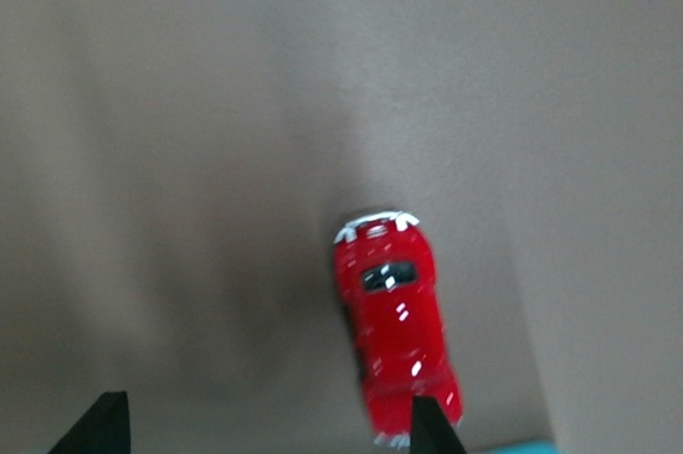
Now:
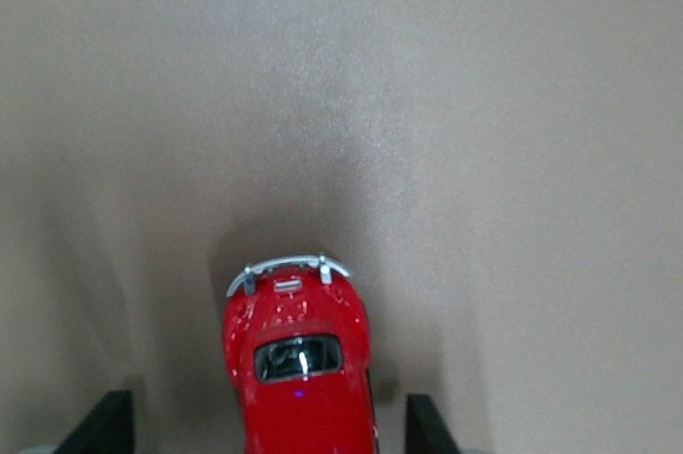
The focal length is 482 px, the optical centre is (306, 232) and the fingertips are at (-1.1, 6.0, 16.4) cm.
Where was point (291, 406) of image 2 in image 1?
[384, 309]
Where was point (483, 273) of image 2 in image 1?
[515, 216]
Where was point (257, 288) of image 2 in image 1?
[356, 235]
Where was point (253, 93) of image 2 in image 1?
[342, 103]
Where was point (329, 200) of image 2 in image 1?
[399, 172]
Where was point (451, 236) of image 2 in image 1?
[489, 191]
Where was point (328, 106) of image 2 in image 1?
[394, 107]
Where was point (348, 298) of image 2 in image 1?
[418, 240]
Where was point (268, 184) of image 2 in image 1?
[356, 165]
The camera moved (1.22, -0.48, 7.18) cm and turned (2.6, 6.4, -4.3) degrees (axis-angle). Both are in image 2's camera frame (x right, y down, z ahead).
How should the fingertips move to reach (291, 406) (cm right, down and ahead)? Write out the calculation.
Same point in image 1: (384, 309)
Lens distortion: small
With the camera's turn undone = (384, 309) rotated by (-2.6, -6.4, 4.3) degrees = (323, 334)
Disparity in y = 334 − 406 = -72 px
Pixels from centre = 334 − 232 = 102 px
Depth = (focal length × move down − pixels from centre × move ahead) / disparity = (482 × (-0.48) − 102 × 7.18) / (-72) = (-231.36 − 732.36) / (-72) = -963.72 / (-72) = 13.4 cm
Right of the camera = (x − centre x) × depth / focal length = (291 − 306) × 13.4 / 482 = -0.4 cm
Down from the camera = (y − centre y) × depth / focal length = (406 − 232) × 13.4 / 482 = 4.8 cm
From the fingertips = (right, down, depth) − fingertips = (-0.4, 4.8, 13.4) − (-1.1, 6.0, 16.4) = (0.7, -1.2, -3.0) cm
Would closing now pinch that exact spot? maybe
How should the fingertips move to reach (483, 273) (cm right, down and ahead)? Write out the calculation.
Same point in image 1: (515, 216)
Lens distortion: small
With the camera's turn undone = (515, 216) rotated by (-2.6, -6.4, 4.3) degrees = (454, 251)
Disparity in x = 454 − 483 = -29 px
Pixels from centre = 454 − 306 = 148 px
Depth = (focal length × move right − pixels from centre × move ahead) / disparity = (482 × 1.22 − 148 × 7.18) / (-29) = (588.04 − 1062.64) / (-29) = -474.6 / (-29) = 16.4 cm
Right of the camera = (x − centre x) × depth / focal length = (483 − 306) × 16.4 / 482 = 6.0 cm
Down from the camera = (y − centre y) × depth / focal length = (273 − 232) × 16.4 / 482 = 1.4 cm
From the fingertips = (right, down, depth) − fingertips = (6.0, 1.4, 16.4) − (-1.1, 6.0, 16.4) = (7.1, -4.6, 0.0) cm
Would closing now pinch that exact spot? no
